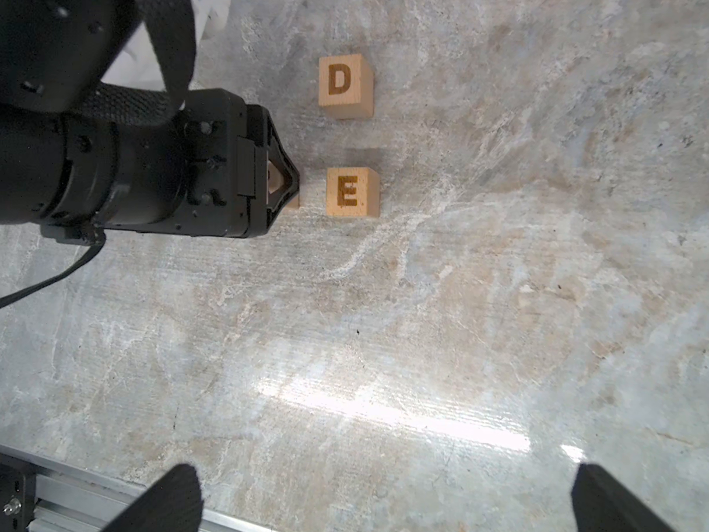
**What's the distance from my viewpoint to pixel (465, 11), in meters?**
0.257 meters.

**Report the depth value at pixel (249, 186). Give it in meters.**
0.210 meters.

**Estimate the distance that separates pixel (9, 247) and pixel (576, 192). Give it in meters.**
0.504 meters.

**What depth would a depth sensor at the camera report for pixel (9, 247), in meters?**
0.413 meters.

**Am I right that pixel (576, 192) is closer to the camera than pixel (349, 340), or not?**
Yep.

